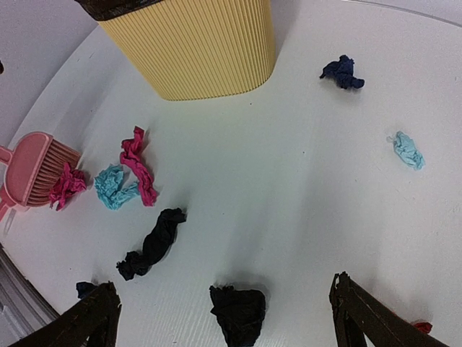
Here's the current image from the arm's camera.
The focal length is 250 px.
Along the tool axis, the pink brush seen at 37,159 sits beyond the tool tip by 22 centimeters.
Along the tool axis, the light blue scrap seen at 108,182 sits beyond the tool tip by 21 centimeters.
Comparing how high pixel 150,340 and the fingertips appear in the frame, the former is lower.
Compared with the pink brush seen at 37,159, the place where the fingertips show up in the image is lower.
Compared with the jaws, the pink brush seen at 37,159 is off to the left.
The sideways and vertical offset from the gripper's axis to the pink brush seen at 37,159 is 28 centimeters left and 3 centimeters down.
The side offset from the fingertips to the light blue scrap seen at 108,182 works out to 15 centimeters left.
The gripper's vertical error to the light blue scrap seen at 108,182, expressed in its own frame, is 6 centimeters down.
